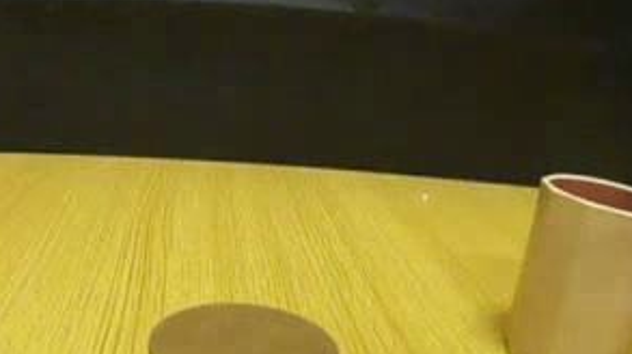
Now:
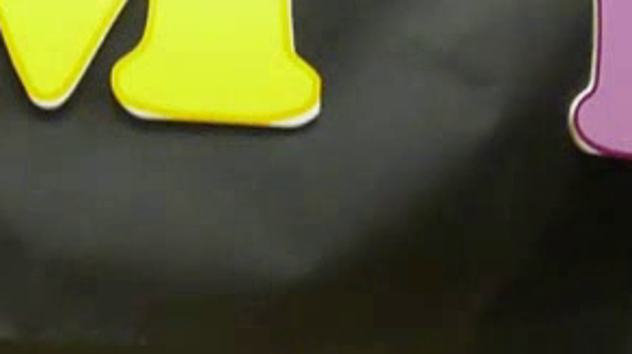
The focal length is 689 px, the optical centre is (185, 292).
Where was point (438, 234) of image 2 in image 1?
out of view
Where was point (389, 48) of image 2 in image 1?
out of view
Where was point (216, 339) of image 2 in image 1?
[482, 37]
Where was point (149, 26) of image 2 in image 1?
out of view
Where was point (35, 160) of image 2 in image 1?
out of view
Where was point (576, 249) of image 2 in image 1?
out of view
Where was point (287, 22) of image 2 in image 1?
out of view
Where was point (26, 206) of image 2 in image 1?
out of view
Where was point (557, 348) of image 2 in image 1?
out of view
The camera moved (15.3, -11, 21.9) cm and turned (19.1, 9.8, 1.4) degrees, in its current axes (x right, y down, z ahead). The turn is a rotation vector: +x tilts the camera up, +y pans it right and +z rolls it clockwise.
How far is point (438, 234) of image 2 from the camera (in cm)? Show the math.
In image 1: out of view, so can't triangulate
Estimated depth ≈ 48.7 cm
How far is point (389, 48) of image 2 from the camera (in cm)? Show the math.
In image 1: out of view, so can't triangulate
Estimated depth ≈ 47.4 cm
